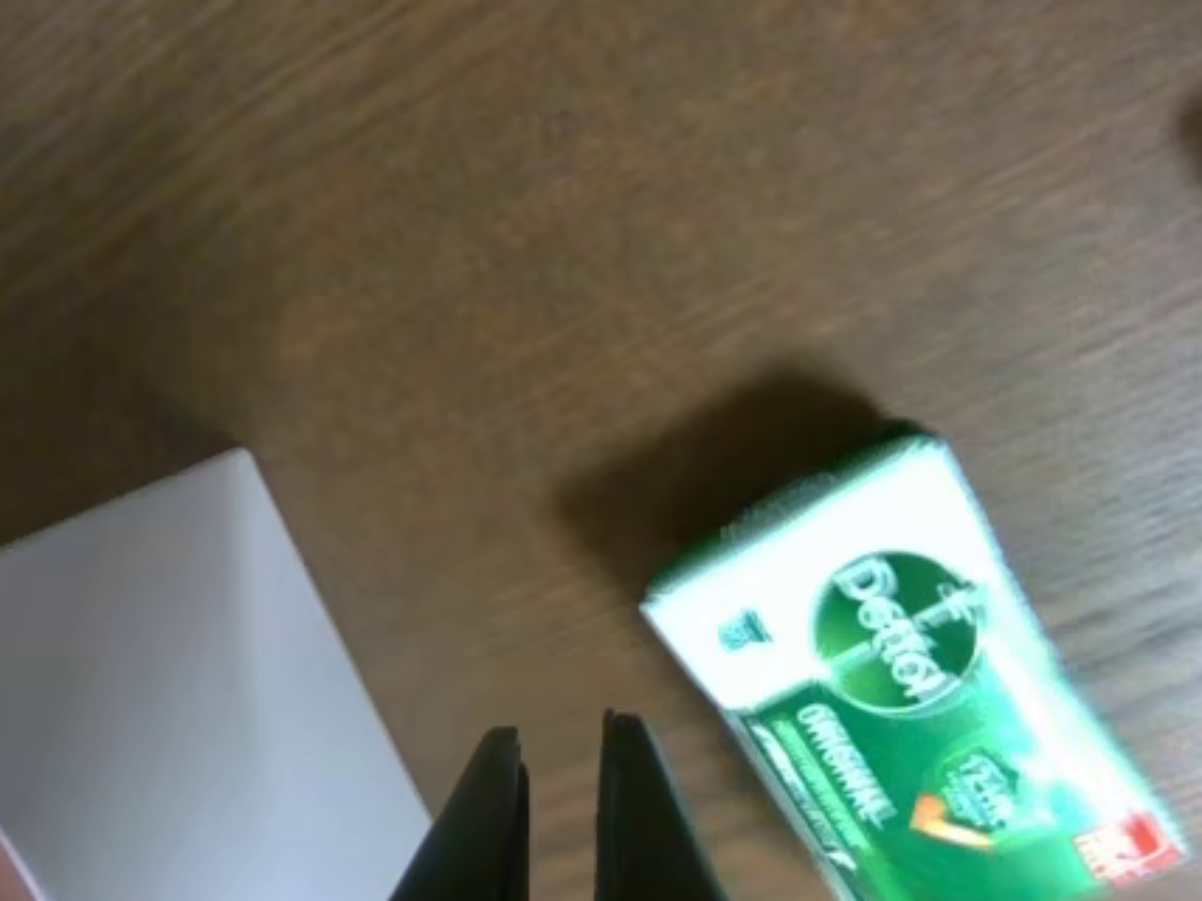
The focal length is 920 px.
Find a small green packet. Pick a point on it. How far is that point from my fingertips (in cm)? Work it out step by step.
Where the fingertips would meet: at (527, 775), depth: about 9.5 cm
Small green packet: at (848, 623), depth: about 15.2 cm
Ahead = object depth - fingertip depth = 15.2 - 9.5 = 5.7 cm
Right of the fingertips: about 5.4 cm
Down from the fingertips: about -0.4 cm
Straight-line distance = sqrt(ahead^2 + right^2 + down^2) = sqrt(5.7^2 + 5.4^2 + (-0.4)^2) = 7.9 cm
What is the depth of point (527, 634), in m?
0.194
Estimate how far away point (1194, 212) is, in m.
0.156
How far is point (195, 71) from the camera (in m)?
0.179
